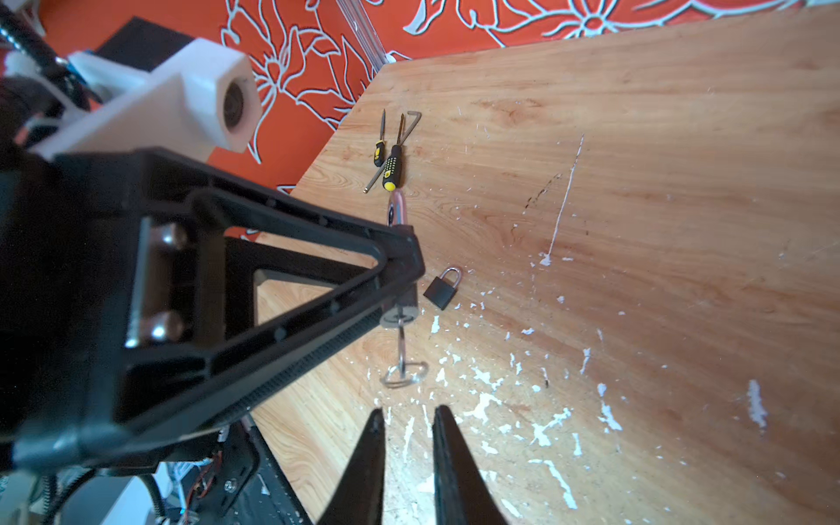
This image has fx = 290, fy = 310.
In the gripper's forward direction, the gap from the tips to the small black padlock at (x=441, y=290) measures 0.24 m.
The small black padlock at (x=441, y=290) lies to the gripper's right.
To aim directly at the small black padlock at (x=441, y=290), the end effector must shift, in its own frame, down.
